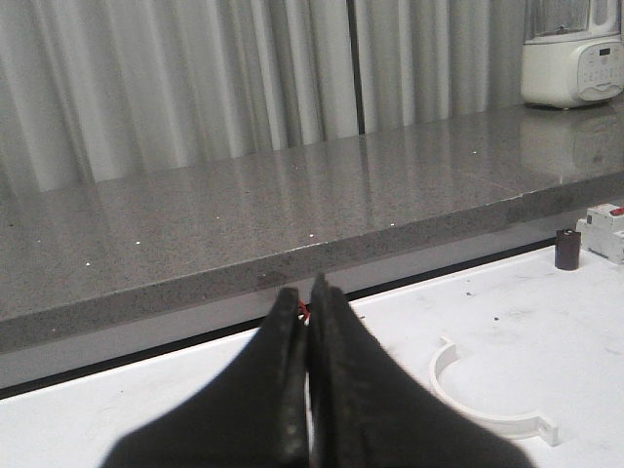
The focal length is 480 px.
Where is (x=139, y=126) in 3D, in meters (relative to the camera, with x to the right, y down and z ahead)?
(-0.416, -0.207, 1.155)

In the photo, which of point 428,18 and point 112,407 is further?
point 428,18

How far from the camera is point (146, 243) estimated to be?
703 mm

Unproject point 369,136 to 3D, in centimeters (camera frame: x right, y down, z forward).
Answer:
(14.8, -20.1, 125.7)

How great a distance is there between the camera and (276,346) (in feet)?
0.292

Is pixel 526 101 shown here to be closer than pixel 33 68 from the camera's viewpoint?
No

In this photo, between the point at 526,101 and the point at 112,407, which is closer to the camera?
the point at 112,407

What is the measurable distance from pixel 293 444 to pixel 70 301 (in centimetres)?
56.6

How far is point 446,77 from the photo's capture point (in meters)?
1.316

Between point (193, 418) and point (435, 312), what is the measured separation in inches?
22.73

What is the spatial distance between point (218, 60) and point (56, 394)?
2.645 feet

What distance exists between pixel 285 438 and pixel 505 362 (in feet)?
1.653

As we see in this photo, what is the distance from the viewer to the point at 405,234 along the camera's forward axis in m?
0.650

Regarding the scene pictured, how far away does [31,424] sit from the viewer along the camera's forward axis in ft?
1.660

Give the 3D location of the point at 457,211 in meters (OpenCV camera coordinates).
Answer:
(0.201, -0.002, 0.665)

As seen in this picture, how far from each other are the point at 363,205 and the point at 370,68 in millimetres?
636

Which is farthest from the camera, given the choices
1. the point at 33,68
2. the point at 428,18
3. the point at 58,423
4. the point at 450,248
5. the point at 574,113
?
the point at 428,18

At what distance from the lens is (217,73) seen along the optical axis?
1.134 m

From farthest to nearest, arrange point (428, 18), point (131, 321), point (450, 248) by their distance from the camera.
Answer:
point (428, 18), point (450, 248), point (131, 321)

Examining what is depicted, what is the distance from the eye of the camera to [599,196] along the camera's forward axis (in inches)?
28.91

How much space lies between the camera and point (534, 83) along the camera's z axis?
1258mm

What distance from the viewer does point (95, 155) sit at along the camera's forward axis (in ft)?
3.666

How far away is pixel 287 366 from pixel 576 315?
58.4 cm
